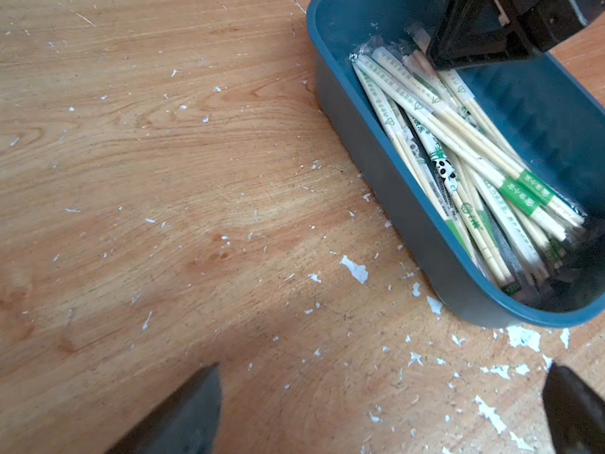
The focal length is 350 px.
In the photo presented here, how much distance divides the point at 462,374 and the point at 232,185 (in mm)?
174

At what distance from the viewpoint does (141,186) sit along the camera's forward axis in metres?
0.234

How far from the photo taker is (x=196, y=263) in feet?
0.708

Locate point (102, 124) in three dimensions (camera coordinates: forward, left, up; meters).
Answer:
(0.250, 0.122, 0.063)

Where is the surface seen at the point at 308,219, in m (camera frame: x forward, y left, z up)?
(0.229, -0.006, 0.005)

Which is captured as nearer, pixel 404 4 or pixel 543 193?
pixel 543 193

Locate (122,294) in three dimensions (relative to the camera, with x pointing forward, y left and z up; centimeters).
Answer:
(20.9, 8.7, -3.0)

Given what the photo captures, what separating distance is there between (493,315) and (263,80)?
0.222 m

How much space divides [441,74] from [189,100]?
7.69 inches

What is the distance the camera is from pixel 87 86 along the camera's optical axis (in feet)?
0.860

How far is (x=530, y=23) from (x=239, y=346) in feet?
0.709

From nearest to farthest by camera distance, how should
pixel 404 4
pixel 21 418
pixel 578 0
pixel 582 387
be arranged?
pixel 582 387 → pixel 578 0 → pixel 21 418 → pixel 404 4

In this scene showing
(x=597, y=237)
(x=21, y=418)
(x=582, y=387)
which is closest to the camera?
(x=582, y=387)

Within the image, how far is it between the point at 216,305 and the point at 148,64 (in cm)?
17.6

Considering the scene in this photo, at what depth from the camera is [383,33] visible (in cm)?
27.3

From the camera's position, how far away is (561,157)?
0.240 meters

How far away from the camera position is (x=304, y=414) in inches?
7.38

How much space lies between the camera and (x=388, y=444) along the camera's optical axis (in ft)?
0.598

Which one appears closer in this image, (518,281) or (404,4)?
(518,281)

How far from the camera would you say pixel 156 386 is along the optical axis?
0.630 ft

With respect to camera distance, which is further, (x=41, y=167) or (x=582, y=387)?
(x=41, y=167)

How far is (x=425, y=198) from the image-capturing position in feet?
0.563

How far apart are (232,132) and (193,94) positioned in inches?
1.65
